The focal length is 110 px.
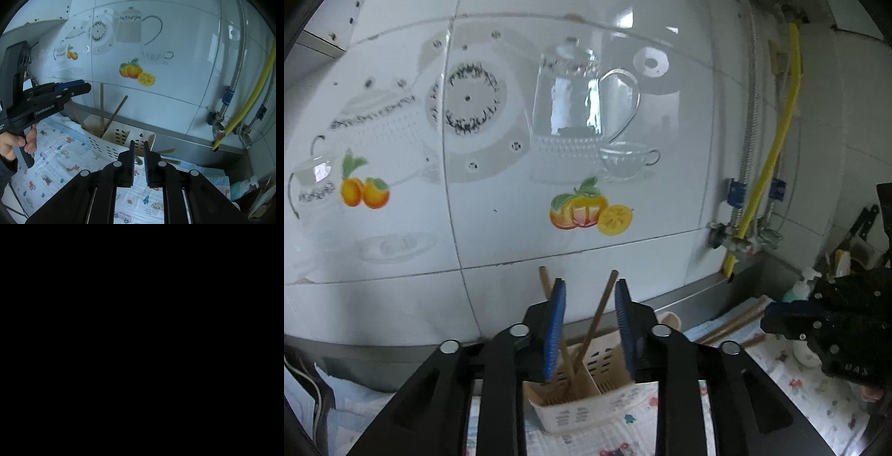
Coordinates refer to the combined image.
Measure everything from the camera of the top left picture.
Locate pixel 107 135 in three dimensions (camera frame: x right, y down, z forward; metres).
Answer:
(-0.095, 0.055, 0.316)

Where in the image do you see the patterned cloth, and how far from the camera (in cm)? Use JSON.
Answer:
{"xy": [60, 165], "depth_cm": 27.9}

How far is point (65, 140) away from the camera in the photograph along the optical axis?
0.371 m

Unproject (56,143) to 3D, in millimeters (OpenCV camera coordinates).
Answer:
(-342, 112, 346)

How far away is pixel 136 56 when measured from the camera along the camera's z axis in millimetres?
228

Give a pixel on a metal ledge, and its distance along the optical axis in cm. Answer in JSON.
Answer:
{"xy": [181, 138], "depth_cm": 30.5}

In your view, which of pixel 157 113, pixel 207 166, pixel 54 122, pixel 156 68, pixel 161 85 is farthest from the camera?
pixel 54 122

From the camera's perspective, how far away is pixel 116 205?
221 mm

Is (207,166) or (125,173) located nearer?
(125,173)

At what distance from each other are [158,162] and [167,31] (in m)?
0.247

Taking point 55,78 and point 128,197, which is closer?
point 128,197

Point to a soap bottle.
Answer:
(241, 188)

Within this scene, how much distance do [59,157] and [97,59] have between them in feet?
1.217

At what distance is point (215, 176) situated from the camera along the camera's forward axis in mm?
260

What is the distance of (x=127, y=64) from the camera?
247 millimetres

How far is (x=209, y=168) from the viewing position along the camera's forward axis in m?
0.315

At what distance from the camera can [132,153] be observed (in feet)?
0.312

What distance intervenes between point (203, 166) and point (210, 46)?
0.416 metres

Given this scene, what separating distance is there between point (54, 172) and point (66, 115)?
27.9 centimetres

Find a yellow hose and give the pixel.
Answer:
(245, 106)

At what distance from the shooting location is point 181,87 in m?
0.238
